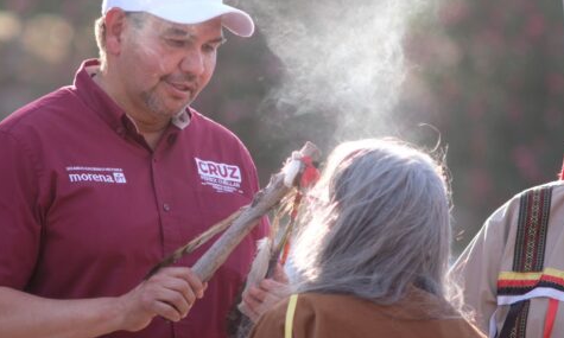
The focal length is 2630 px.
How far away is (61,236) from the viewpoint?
678cm

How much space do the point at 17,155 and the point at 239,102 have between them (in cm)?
1963

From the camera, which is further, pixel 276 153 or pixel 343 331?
pixel 276 153

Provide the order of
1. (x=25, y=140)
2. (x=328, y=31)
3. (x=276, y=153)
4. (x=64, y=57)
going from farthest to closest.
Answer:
(x=64, y=57) > (x=276, y=153) > (x=328, y=31) > (x=25, y=140)

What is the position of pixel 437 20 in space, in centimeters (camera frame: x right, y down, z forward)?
(147, -140, 2482)

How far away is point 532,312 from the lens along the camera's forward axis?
7202 mm

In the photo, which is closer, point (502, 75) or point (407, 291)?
point (407, 291)

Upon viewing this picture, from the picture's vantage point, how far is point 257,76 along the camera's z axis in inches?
978

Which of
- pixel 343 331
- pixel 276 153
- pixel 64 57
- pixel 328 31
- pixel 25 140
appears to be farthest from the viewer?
pixel 64 57

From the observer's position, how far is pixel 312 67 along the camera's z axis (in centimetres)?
864

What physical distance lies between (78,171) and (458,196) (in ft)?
71.6

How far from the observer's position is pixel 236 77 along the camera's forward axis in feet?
84.9

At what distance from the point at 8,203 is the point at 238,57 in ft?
61.7

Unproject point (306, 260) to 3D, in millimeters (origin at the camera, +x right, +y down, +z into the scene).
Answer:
(57, 210, 6043)

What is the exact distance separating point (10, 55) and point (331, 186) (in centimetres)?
3444

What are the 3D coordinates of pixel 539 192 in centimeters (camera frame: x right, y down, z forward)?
(74, 7, 756)

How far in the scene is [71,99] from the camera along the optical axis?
724 centimetres

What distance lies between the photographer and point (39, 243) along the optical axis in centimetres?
682

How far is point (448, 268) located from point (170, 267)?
3.20ft

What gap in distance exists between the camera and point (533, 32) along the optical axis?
26664 mm

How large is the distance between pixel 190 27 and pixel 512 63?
19.8 meters

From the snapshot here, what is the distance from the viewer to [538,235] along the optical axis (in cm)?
741
